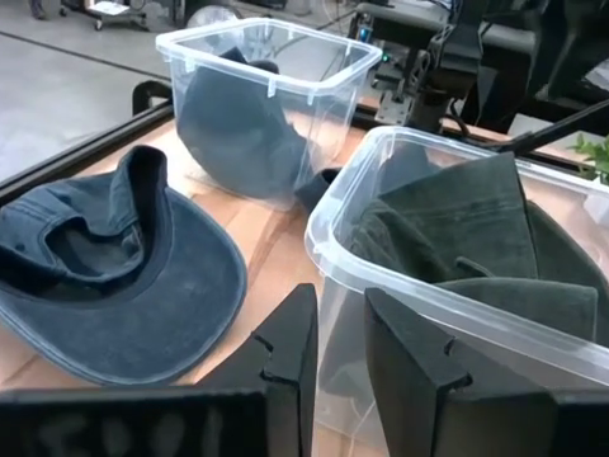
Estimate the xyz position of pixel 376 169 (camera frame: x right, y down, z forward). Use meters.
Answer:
(0.052, -0.042, 0.297)

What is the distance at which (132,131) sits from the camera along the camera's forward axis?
0.546m

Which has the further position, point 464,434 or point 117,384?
point 117,384

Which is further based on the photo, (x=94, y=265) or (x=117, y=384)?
(x=94, y=265)

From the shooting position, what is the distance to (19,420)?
0.118ft

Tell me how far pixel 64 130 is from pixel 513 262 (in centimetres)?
235.7

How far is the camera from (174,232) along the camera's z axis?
35.2 cm

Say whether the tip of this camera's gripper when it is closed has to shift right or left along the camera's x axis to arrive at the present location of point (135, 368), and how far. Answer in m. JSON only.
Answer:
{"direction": "left", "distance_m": 0.113}

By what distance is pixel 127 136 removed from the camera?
0.540 m

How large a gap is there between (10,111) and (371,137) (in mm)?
2542

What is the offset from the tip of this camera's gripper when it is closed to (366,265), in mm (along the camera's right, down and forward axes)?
(16, -4, 68)

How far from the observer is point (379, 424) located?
24.4 cm

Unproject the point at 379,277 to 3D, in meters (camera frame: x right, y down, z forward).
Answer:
(0.032, 0.021, 0.173)

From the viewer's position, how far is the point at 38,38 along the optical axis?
3.112m

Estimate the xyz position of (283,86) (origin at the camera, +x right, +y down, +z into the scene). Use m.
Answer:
(-0.019, -0.128, 0.374)

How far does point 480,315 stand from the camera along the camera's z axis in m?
0.164

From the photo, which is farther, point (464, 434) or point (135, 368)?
point (135, 368)

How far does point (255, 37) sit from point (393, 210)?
369 mm

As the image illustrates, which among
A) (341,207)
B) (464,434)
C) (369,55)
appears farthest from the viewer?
(369,55)

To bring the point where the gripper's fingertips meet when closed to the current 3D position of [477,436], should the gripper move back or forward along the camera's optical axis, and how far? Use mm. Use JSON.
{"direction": "back", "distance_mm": 59}

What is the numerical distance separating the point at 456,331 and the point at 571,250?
6.28 inches

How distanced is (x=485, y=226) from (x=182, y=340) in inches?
8.63

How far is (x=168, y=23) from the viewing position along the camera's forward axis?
147.47 inches

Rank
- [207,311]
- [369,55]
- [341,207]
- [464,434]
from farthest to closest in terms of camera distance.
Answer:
[369,55] > [207,311] > [341,207] > [464,434]

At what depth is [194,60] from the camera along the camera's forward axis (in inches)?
15.37

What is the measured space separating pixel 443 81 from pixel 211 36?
344 mm

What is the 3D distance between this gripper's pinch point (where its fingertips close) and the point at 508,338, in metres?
0.089
